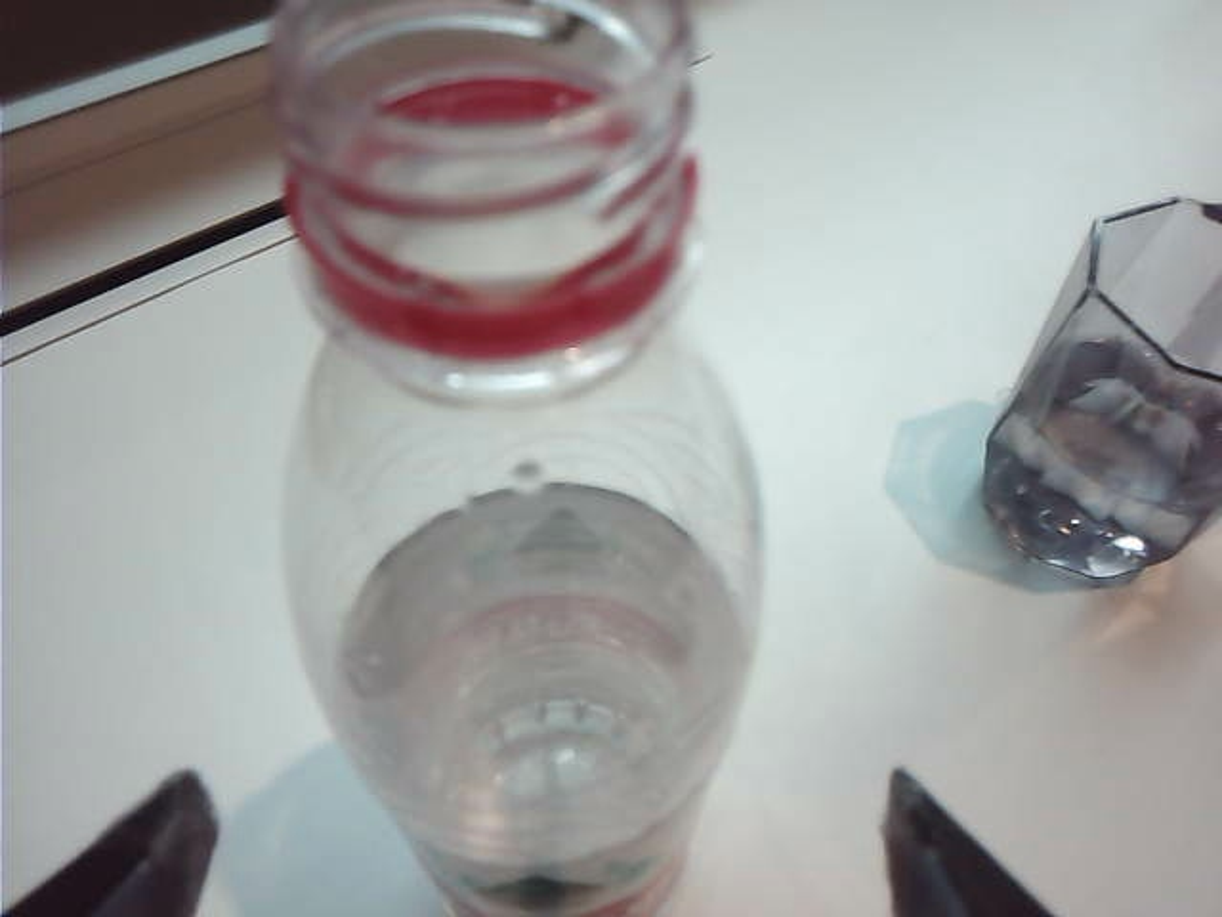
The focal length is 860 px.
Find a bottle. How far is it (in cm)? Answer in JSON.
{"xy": [524, 575], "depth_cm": 29.2}
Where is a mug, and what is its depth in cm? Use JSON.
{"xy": [1119, 411], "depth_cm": 24.2}
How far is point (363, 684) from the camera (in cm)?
26.7
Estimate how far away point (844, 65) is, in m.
0.499
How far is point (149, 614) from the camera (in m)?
0.280
